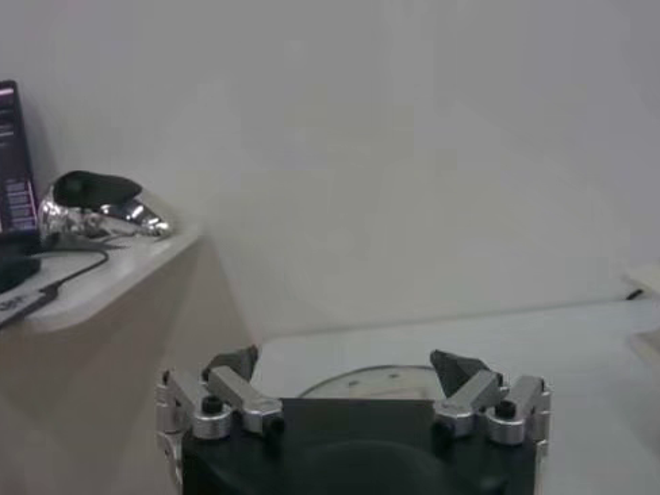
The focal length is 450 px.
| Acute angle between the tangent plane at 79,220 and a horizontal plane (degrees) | 84° |
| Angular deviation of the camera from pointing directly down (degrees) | 73° |
